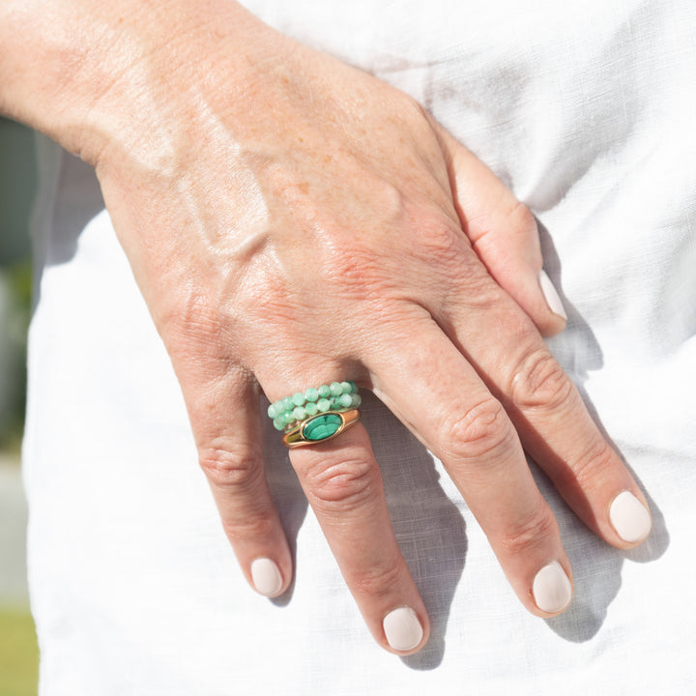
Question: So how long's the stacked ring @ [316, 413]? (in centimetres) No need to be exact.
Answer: 2

